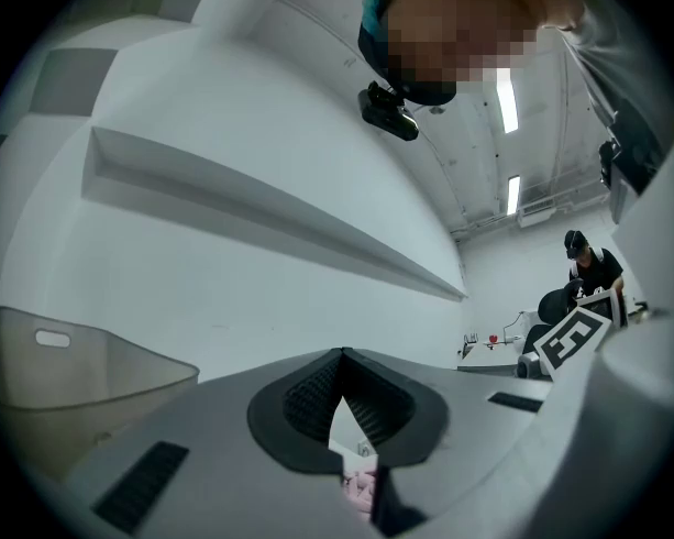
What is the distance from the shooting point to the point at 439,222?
8.656 ft

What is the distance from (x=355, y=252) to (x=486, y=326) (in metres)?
4.830

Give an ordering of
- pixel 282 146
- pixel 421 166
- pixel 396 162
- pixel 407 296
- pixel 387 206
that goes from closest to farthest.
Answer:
pixel 282 146, pixel 387 206, pixel 407 296, pixel 396 162, pixel 421 166

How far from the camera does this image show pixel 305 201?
1.841 feet

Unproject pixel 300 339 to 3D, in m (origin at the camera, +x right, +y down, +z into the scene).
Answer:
(-0.136, 0.262, 0.588)

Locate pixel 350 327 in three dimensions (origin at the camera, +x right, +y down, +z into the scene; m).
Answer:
(0.064, 0.281, 0.779)

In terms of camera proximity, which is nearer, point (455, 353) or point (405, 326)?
point (405, 326)

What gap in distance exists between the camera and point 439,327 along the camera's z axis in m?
1.792

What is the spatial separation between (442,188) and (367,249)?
244.0 centimetres

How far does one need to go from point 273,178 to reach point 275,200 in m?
0.080

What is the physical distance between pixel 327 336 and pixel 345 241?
1.574ft

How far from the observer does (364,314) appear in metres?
0.873

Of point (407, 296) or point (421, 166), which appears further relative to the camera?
point (421, 166)

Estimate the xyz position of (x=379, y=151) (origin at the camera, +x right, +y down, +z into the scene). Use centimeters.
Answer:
(41.0, -113.8, 136.9)

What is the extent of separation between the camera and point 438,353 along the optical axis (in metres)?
1.618

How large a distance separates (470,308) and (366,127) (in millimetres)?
4779

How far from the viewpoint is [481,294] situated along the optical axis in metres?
3.593

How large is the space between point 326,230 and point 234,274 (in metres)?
0.431

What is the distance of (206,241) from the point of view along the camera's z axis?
0.439 metres

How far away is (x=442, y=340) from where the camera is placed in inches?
71.80

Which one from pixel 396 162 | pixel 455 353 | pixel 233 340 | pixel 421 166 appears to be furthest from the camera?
pixel 455 353

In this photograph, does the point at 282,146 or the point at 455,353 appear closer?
the point at 282,146

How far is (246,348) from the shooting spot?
0.453 m
